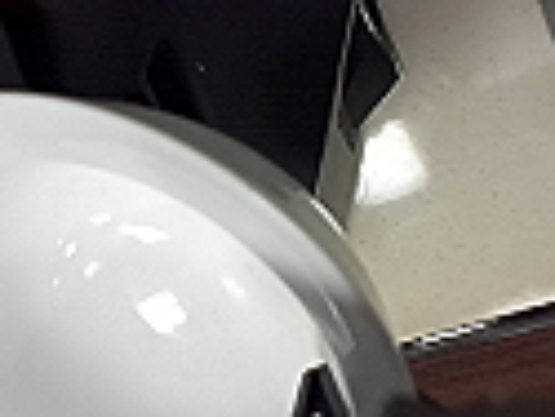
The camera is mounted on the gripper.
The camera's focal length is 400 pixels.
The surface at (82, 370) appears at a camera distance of 17.1 cm.
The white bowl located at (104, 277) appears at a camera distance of 16.5 cm.
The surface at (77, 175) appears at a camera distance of 14.4 cm.
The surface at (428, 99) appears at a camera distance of 66.8 cm.
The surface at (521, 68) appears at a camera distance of 61.8 cm.
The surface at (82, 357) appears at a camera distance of 17.0 cm.
